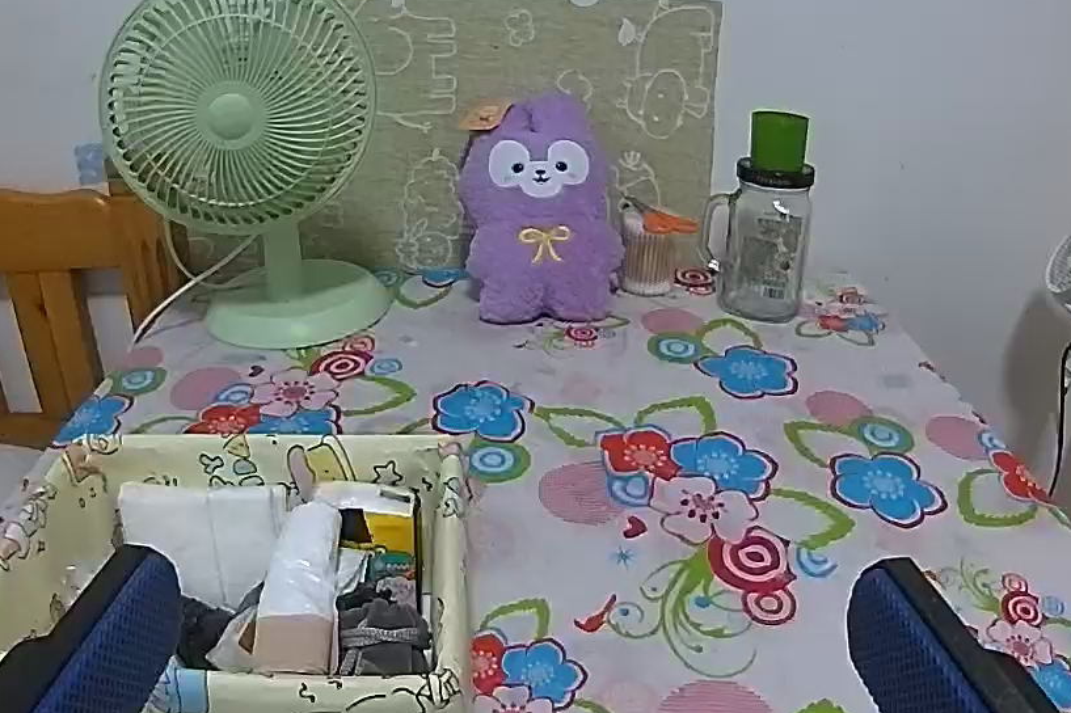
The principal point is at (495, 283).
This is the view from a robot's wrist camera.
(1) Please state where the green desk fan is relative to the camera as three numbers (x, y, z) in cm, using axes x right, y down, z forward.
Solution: (-19.1, -13.2, 56.0)
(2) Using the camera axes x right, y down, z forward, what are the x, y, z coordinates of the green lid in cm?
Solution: (23.5, -15.6, 66.3)
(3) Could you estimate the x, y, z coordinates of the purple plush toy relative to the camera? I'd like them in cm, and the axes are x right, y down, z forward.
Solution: (3.2, -9.8, 70.3)
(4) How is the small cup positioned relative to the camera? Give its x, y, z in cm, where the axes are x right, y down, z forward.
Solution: (13.8, -6.6, 75.8)
